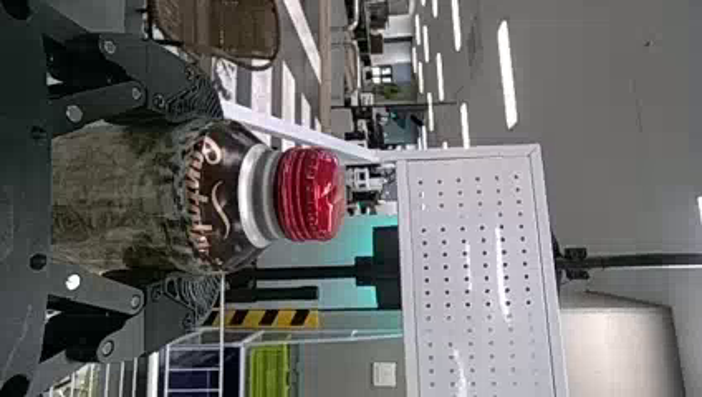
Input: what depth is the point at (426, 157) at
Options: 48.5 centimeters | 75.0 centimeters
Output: 48.5 centimeters
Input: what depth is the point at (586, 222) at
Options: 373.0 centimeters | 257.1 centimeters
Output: 257.1 centimeters
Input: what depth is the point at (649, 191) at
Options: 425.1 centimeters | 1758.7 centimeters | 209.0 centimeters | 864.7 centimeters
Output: 209.0 centimeters
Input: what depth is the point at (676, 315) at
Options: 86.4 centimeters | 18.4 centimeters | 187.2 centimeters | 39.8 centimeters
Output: 187.2 centimeters
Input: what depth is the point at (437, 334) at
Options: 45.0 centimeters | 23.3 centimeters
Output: 45.0 centimeters
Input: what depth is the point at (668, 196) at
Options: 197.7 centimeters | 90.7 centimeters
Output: 197.7 centimeters
